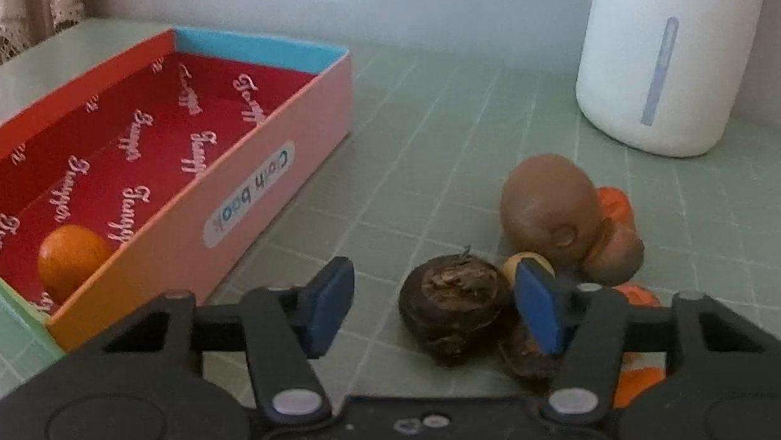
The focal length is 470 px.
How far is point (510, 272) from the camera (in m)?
0.186
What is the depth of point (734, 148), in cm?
33.2
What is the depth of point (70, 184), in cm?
23.6
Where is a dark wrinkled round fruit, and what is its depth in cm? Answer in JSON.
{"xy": [458, 306], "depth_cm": 16.8}
